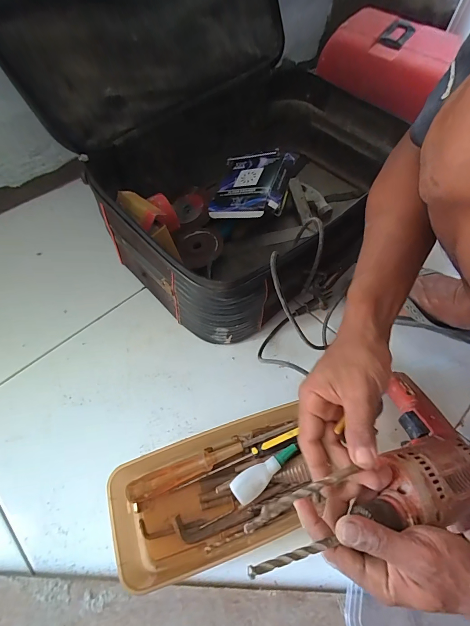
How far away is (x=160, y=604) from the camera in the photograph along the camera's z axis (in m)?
0.34

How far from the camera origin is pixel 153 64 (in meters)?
0.49

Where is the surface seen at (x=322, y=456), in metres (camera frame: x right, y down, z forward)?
(0.080, 0.132, 0.293)

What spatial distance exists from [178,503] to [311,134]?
755mm

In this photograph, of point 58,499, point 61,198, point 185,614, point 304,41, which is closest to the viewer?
point 185,614

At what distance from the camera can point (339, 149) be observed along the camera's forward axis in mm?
751

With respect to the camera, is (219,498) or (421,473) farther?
(219,498)

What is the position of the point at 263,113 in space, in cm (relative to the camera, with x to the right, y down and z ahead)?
(5.7, -40.2, 64.4)

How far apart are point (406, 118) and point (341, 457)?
2.110 ft

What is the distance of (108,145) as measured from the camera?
478 mm

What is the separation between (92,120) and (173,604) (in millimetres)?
616

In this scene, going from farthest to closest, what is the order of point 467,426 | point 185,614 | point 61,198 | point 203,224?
point 61,198 → point 203,224 → point 467,426 → point 185,614

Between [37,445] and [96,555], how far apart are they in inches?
6.27

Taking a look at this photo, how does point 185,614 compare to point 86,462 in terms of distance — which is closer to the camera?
point 185,614

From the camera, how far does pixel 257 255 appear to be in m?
0.61

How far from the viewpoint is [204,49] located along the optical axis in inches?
20.75

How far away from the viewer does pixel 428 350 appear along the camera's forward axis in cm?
51.1

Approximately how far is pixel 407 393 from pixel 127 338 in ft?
1.37

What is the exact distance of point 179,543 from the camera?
1.235ft

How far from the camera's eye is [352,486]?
0.29 m

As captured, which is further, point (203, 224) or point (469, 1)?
point (469, 1)

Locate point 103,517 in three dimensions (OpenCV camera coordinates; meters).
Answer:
(-0.161, 0.250, 0.391)

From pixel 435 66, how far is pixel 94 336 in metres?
0.79
